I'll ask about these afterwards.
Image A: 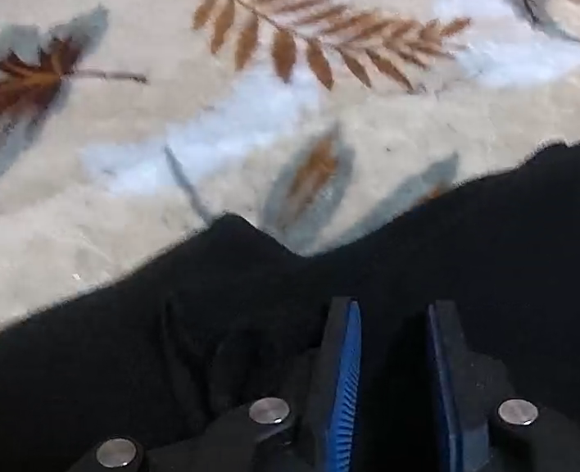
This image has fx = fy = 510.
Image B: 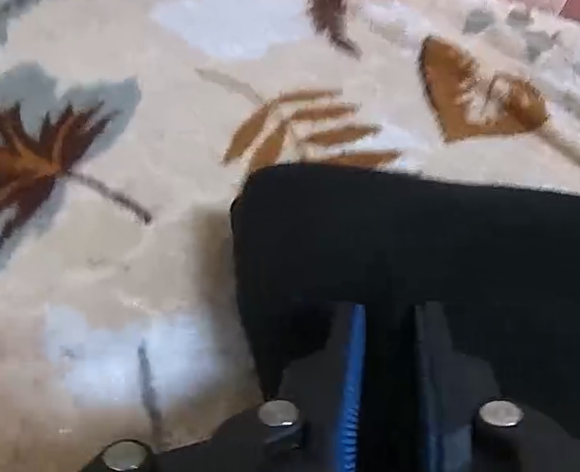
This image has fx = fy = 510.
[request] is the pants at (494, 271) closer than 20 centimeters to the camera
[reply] Yes
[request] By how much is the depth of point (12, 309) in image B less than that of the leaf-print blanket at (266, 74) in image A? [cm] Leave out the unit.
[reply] 7.9
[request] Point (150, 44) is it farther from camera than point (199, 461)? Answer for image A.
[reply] Yes
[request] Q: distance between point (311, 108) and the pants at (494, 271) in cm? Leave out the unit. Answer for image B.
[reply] 14.7
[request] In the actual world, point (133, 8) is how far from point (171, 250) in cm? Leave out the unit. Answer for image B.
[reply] 18.7
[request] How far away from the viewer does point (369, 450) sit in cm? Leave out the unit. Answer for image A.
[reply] 11.0
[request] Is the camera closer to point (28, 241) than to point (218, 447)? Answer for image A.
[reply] No
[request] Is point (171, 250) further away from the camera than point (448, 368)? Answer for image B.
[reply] Yes
